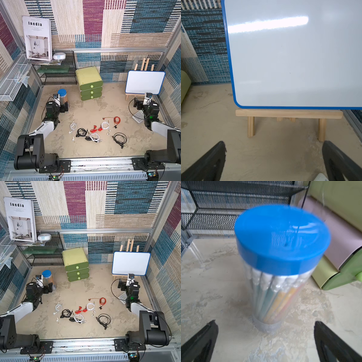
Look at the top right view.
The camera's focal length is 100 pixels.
In the gripper's camera frame: up or down to point at the whiteboard located at 303,62? Up.
The whiteboard located at 303,62, relative to the gripper: left side or right side? Right.
Give me the depth of the whiteboard located at 303,62. Report lengths in millimetres. 198 millimeters.
